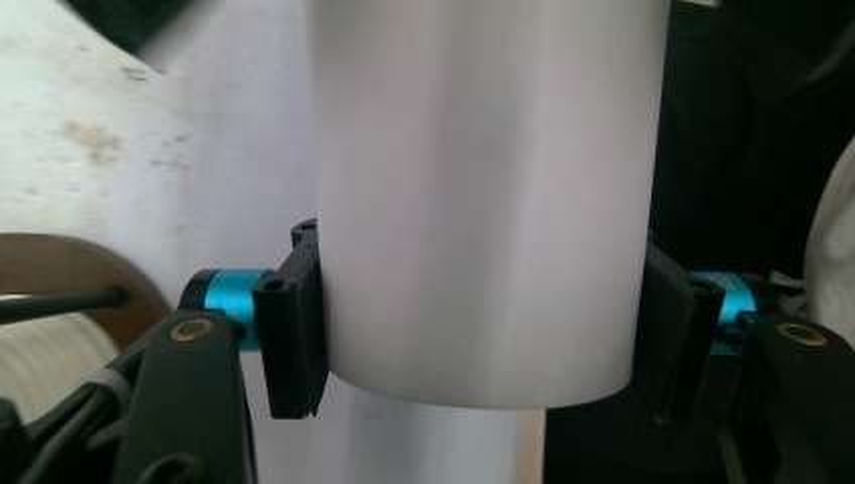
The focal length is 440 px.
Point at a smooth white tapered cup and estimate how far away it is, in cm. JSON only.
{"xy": [484, 202], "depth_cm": 6.3}
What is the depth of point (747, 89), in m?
0.317
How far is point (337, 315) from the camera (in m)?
0.076
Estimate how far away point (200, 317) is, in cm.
6.9
